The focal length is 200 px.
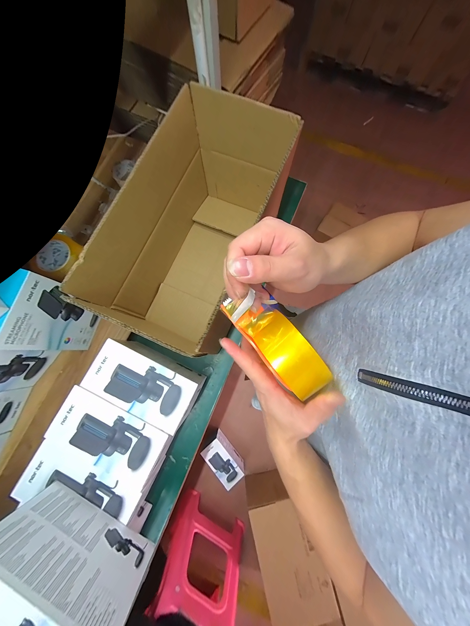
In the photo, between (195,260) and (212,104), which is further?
(195,260)

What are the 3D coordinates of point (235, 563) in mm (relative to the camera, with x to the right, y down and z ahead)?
(4, 1176, 939)

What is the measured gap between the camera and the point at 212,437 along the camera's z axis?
1237 millimetres

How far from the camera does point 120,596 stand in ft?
0.960

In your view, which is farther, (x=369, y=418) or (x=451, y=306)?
(x=369, y=418)

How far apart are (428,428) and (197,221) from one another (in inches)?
26.74

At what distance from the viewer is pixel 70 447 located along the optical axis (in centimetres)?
41.2

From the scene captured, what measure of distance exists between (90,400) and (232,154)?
2.210 ft

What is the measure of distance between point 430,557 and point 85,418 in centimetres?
53.0

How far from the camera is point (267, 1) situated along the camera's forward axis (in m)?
0.600

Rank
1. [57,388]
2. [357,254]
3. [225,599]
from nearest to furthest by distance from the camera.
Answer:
[357,254], [57,388], [225,599]

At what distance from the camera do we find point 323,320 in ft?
0.999

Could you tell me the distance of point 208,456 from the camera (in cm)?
107.3

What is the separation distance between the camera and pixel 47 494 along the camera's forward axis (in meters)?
0.359

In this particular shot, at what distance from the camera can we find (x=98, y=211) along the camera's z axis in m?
0.647

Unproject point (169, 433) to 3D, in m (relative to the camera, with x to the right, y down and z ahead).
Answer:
(-0.136, 0.252, 0.417)

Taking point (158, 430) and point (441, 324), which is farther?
point (158, 430)

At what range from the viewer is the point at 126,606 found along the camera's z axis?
11.38 inches

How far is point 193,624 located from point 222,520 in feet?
1.482

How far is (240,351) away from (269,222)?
14.6 centimetres

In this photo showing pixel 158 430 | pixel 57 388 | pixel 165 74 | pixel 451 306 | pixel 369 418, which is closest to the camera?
pixel 451 306

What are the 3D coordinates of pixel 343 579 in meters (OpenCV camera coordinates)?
(0.127, 0.312, 0.234)

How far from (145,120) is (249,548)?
2.223m
